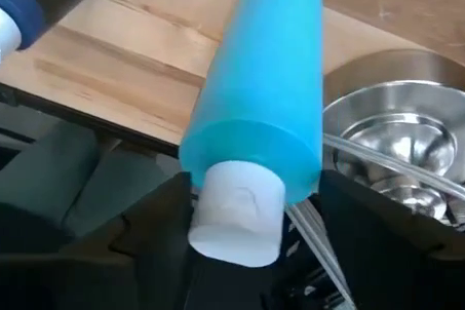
Suppose the blue bottle located at (250,149) gets carried past the small blue-banded paint bottle located at (25,0) to its far side. Would it go right or left across the image?
left
Knock the white cap located at (235,234) into the small blue-banded paint bottle located at (25,0): which way does the small blue-banded paint bottle located at (25,0) go on camera, right or left?
left
First claim: the white cap located at (235,234) is nearer the camera than the small blue-banded paint bottle located at (25,0). Second claim: the small blue-banded paint bottle located at (25,0) is nearer the camera than the white cap located at (235,234). Which is true, the first claim or the second claim?
the first claim
With two side-by-side cameras at this spot, which would have the smaller pixel offset between views: the small blue-banded paint bottle located at (25,0) or the white cap located at (235,234)?
the small blue-banded paint bottle
